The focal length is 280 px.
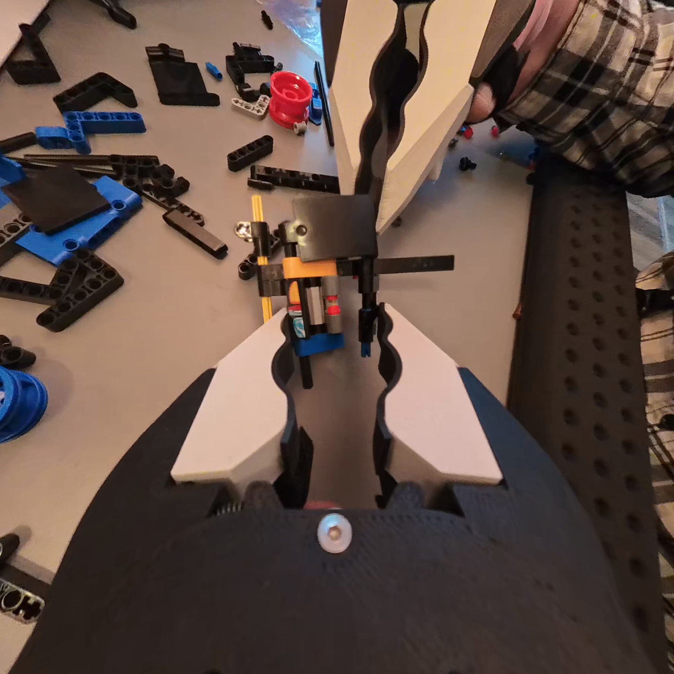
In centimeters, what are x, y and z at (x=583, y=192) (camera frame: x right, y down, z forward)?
(23.2, -13.6, 26.6)

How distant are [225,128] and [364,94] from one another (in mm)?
127

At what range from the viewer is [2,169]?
0.140 metres

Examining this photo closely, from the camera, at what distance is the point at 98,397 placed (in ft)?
0.427

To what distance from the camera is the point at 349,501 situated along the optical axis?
0.145 m

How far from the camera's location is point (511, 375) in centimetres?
19.9

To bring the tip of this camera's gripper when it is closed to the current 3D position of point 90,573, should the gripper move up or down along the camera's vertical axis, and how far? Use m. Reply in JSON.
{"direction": "down", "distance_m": 0.055}

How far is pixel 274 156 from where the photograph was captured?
205 millimetres

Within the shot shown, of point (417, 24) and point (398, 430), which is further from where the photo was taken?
point (417, 24)

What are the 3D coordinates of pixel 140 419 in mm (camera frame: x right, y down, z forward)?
(-91, 39, 132)

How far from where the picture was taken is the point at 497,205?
25.8 cm

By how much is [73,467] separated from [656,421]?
0.349 m

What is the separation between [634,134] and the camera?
0.730ft

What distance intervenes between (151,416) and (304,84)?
246 millimetres

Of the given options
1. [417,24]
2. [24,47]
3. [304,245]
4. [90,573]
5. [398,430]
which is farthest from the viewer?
[24,47]

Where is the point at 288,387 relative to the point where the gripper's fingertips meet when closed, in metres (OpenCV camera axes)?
(-0.027, 0.043, 0.003)

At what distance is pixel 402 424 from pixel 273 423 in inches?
1.32

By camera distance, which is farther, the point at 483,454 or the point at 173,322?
the point at 173,322

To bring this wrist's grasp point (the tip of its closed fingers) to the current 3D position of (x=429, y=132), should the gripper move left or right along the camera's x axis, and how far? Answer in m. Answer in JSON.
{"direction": "right", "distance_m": 0.038}

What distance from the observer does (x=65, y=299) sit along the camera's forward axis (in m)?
0.133

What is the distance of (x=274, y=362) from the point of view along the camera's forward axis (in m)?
0.095

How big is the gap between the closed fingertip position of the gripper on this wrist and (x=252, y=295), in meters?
0.053

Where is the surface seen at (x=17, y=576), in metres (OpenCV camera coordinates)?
(-0.116, 0.087, 0.103)

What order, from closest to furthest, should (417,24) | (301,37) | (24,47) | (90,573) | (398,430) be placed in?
(90,573) → (398,430) → (417,24) → (24,47) → (301,37)

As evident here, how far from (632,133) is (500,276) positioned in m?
0.149

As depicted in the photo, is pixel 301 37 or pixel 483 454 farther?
pixel 301 37

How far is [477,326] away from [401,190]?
123 mm
